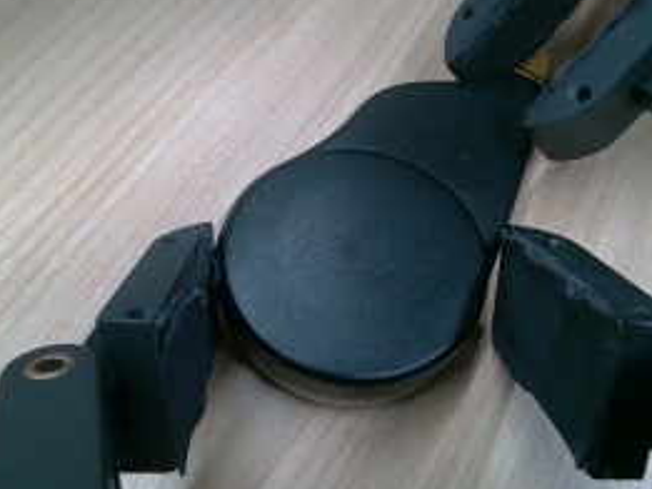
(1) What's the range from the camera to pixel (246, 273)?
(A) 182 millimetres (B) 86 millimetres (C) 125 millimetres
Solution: (B)
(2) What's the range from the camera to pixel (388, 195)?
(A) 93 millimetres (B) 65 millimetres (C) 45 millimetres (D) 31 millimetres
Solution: (A)
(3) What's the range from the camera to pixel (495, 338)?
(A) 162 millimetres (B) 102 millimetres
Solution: (B)
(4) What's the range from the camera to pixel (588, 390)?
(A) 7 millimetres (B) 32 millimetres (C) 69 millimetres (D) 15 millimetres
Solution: (C)
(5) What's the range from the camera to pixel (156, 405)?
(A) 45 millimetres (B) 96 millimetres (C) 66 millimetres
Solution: (C)
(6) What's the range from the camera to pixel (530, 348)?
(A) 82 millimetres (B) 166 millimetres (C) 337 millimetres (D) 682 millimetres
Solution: (A)
